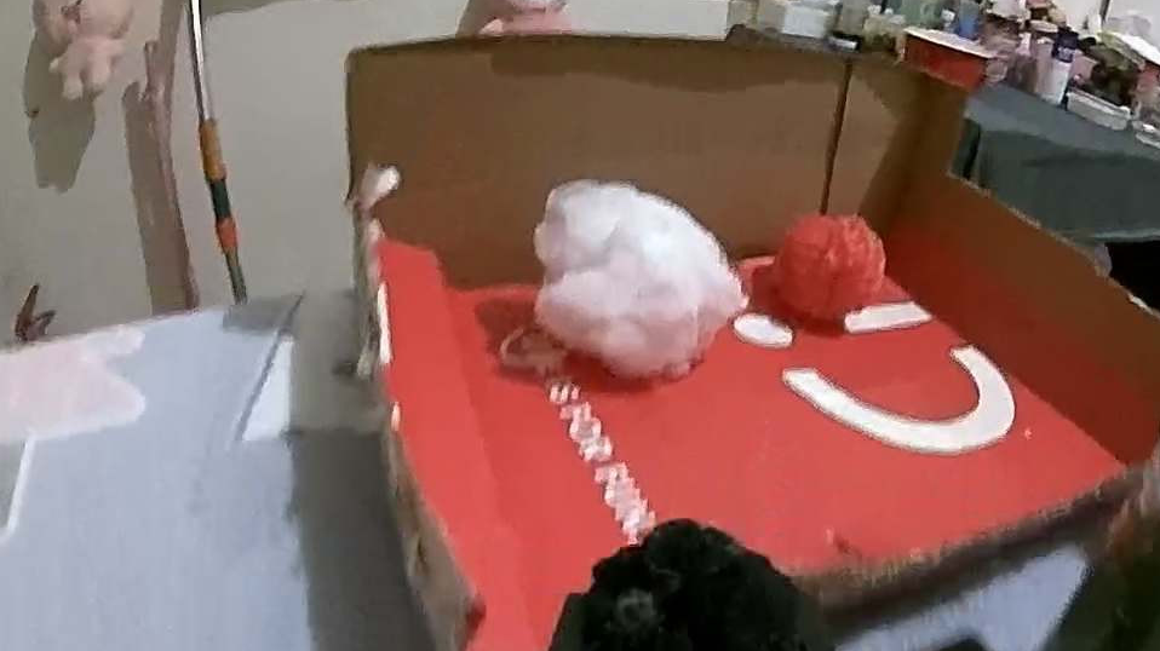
(1) Which is larger in real life: the white fluffy ball seen at (626,295) or the black fluffy pom-pom?
Solution: the white fluffy ball
(2) Is the red knitted ball seen at (828,266) over 0.03 m across? Yes or no?
Solution: yes
(3) In the photo, is the red knitted ball seen at (828,266) right or left of the white fluffy ball seen at (626,295)?
Solution: right
(4) From what you can see on screen, is the white fluffy ball seen at (626,295) up or down from the black fluffy pom-pom?
Solution: up
(5) Which way in the image, up or down, should the robot move the open cardboard box seen at (591,122) to put it at the black fluffy pom-pom?
Solution: down
(6) Horizontally in the photo, is the path from the red knitted ball seen at (828,266) to the open cardboard box seen at (591,122) to the right or to the left?
Solution: left
